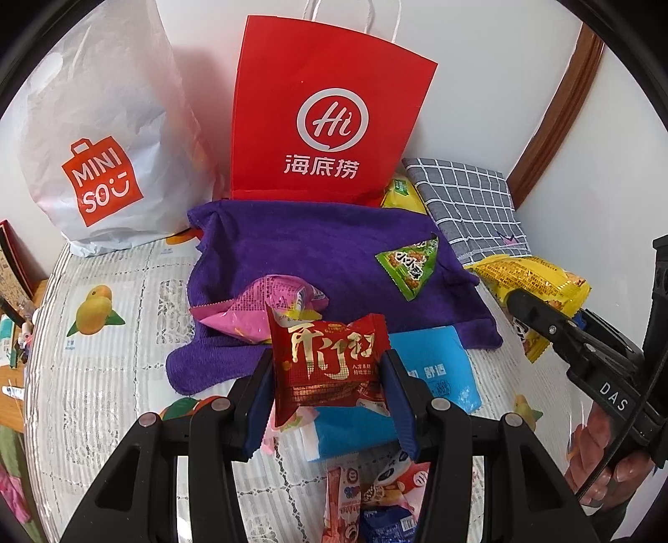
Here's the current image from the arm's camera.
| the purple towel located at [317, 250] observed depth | 328 millimeters |
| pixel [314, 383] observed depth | 101 millimeters |
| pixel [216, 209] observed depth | 282 millimeters |
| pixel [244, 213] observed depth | 310 millimeters |
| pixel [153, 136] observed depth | 169 millimeters |
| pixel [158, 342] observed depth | 207 millimeters |
